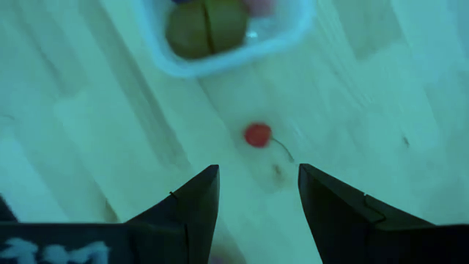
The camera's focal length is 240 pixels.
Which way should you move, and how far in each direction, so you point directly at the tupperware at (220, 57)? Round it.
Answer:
left by 0.02 m, then up by 0.05 m
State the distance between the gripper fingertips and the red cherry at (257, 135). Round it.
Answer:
0.11 m
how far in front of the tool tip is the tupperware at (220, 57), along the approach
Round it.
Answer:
0.08 m
